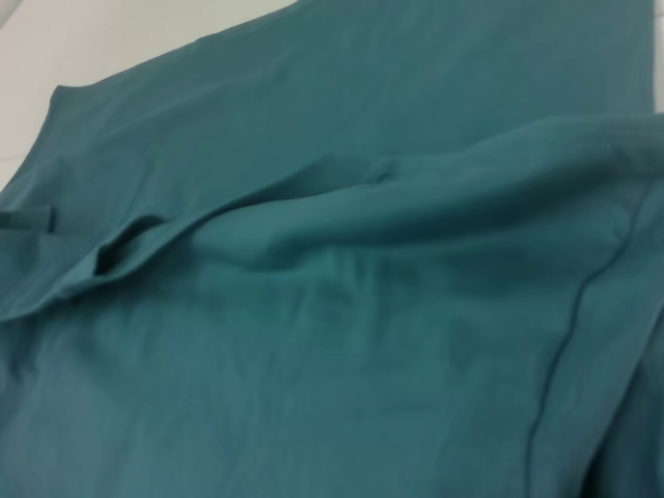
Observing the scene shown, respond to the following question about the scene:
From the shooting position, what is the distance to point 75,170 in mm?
525

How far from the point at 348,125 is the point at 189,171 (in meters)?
0.124

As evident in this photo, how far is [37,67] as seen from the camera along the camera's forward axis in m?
0.742

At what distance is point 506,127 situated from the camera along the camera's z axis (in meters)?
0.329

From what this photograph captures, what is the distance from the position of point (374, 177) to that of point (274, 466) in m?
0.156

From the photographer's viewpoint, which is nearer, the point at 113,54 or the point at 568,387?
the point at 568,387

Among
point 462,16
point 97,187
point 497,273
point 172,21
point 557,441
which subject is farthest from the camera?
point 172,21

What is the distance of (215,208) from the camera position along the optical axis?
0.387m

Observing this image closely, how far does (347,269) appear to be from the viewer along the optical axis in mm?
307

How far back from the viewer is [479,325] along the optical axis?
258 mm

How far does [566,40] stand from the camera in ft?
1.140

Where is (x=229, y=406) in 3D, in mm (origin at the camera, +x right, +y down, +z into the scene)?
(-51, 72, 295)

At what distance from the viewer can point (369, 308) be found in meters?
0.287

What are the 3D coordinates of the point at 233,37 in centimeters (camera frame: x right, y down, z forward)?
(-8.9, -18.3, 53.9)

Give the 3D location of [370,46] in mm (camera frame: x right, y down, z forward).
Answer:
(23, -141, 432)

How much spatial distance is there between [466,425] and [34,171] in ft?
1.567

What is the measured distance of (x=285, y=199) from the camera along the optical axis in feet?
1.201

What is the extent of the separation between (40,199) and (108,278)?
0.575ft

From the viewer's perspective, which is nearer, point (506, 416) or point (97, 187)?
point (506, 416)

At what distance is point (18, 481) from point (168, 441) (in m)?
0.094

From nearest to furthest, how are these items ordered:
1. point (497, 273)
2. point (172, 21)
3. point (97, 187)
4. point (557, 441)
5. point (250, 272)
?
point (557, 441) → point (497, 273) → point (250, 272) → point (97, 187) → point (172, 21)

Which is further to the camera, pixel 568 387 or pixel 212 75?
pixel 212 75

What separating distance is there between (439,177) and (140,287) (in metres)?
0.195
